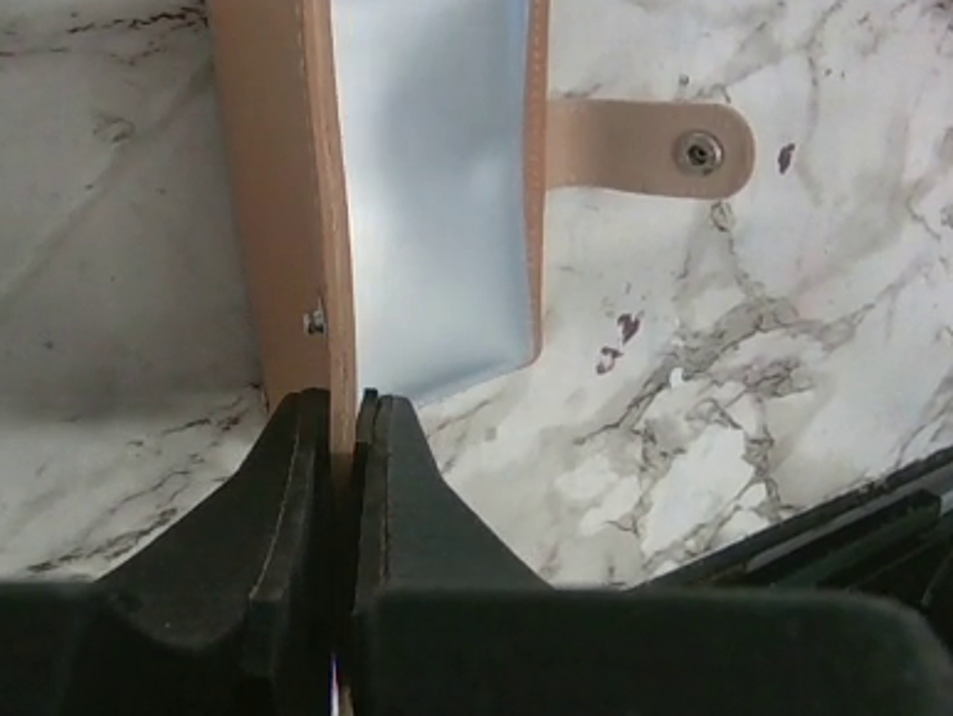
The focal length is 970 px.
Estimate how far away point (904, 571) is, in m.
0.434
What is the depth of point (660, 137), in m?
0.220
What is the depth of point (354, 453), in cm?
12.0
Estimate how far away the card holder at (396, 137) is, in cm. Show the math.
True size ≈ 10.8 cm
Edge pixels: (235, 200), (746, 127)
Size in the image = √((746 - 235)² + (200 - 127)²) = 516 px
Depth = focal length · true size / size in the image = 970 · 10.8 / 516 = 20.3 cm
